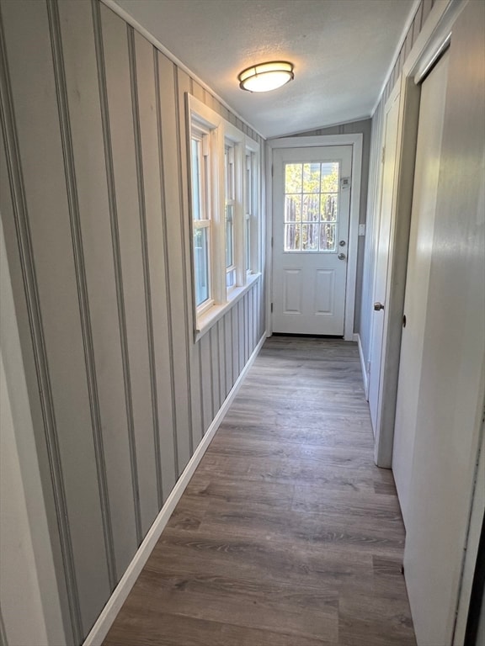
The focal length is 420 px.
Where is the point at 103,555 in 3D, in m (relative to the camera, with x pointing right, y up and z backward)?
(-0.48, -0.81, -1.46)

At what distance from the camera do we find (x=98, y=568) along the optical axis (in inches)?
56.1

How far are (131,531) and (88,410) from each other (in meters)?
0.65

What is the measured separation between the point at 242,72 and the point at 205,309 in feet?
4.35

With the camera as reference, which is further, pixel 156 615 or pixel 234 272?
pixel 234 272

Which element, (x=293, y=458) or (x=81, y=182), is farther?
(x=293, y=458)

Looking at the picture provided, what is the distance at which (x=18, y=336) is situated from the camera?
3.28ft

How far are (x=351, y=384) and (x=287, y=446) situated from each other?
1128mm

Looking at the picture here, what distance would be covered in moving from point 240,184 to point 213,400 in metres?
1.70

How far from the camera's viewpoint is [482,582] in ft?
3.06

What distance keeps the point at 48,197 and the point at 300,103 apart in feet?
8.05

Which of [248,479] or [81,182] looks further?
[248,479]

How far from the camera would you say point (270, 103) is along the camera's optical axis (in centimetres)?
286

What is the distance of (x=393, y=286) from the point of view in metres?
2.18

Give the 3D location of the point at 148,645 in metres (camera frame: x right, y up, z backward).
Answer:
(-0.32, -1.10, -1.44)

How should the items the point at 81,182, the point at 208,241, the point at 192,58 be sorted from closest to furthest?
1. the point at 81,182
2. the point at 192,58
3. the point at 208,241

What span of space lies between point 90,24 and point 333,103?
7.82ft

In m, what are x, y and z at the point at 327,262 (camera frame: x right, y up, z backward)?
(0.92, 0.66, -4.59)

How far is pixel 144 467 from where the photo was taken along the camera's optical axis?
177 centimetres

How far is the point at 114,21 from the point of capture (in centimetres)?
139

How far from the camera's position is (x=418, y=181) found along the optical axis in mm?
1927

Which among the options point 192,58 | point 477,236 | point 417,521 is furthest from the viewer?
point 192,58

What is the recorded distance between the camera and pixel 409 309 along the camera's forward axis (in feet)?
6.63
